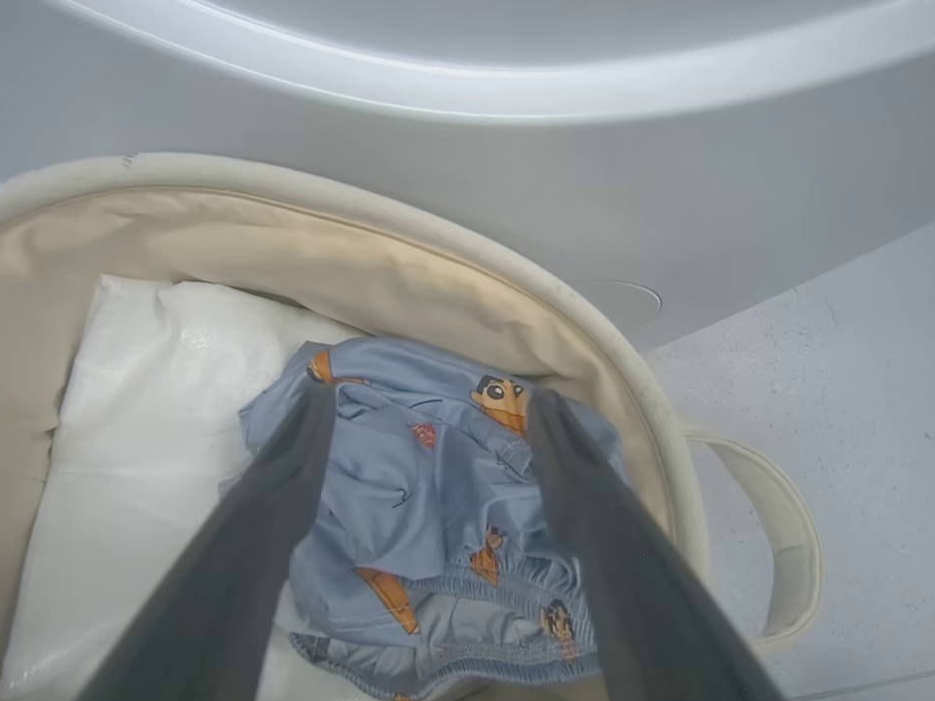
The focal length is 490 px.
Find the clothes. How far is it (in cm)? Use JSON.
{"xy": [418, 497], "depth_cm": 23.2}
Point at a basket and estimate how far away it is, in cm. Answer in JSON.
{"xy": [409, 229], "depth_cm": 22.3}
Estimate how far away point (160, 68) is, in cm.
18.0
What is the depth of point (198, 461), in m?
0.279
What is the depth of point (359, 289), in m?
0.259
